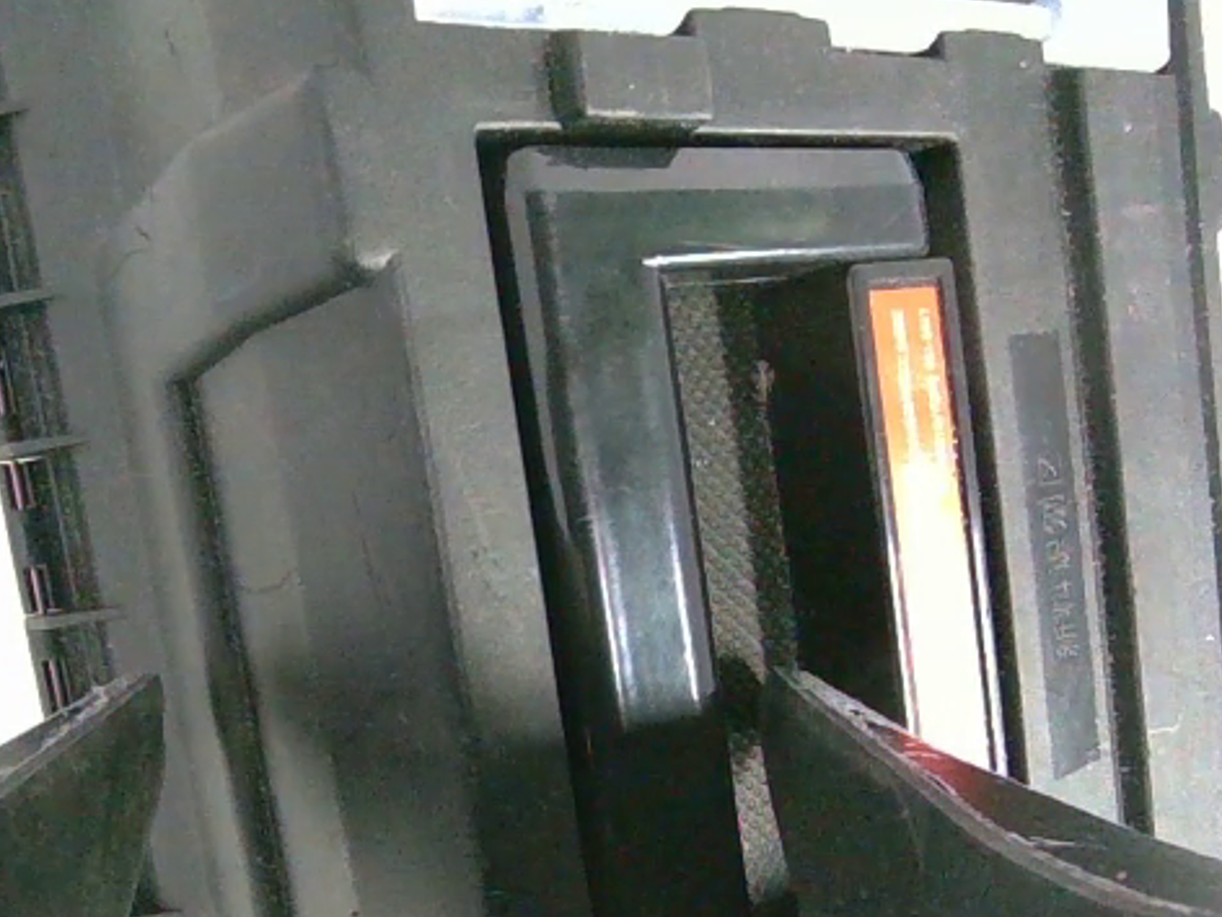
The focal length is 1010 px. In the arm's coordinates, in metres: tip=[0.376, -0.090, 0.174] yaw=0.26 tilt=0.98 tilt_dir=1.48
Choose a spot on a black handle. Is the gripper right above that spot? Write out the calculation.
Black handle: pixel (620, 594)
Spot straight below the gripper: (459, 695)
Offset right in the picture ≈ 0.007 m
Offset up in the picture ≈ 0.015 m
Picture right, in the arm's axes = (cos(yaw), sin(yaw)) = (cos(0.26), sin(0.26)) = (0.966, 0.257)
Picture up, in the arm's axes = (-sin(yaw), cos(yaw)) = (-0.257, 0.966)
Move = offset right × picture right + offset up × picture up = 0.007 × (0.966, 0.257) + 0.015 × (-0.257, 0.966) = (0.003, 0.016) m
Goal = tip + move = (0.376, -0.090) + (0.003, 0.016) = (0.379, -0.074) m
Length of the move = √(0.003² + 0.016²) = 0.016 m
Lined up (within 0.02 m)? 0.016 < 0.02, so yes
